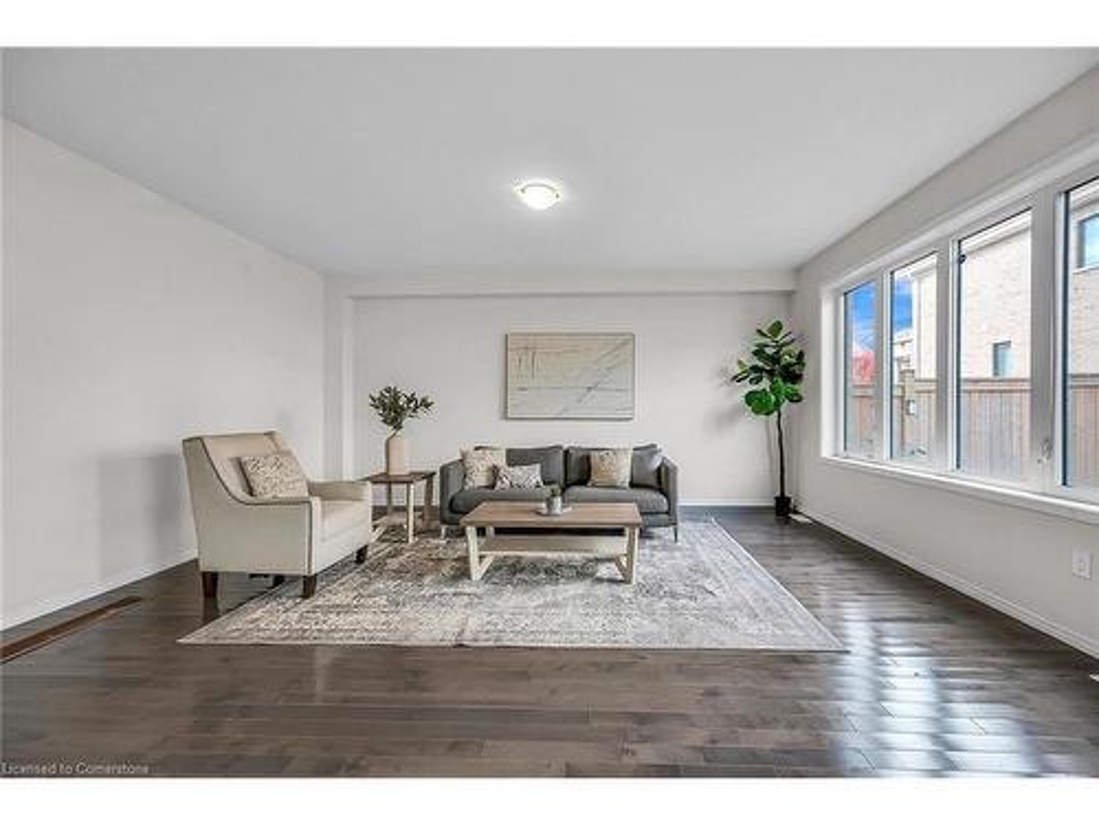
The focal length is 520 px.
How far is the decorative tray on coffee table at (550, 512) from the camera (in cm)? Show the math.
Endpoints: (533, 508), (571, 511)
Actual size ≈ 27.6 cm
Size in pixels = √((571 − 533)² + (511 − 508)²) = 38 px
Distance = focal length × actual size ÷ size in pixels = 520 × 27.6 ÷ 38 = 377.7 cm
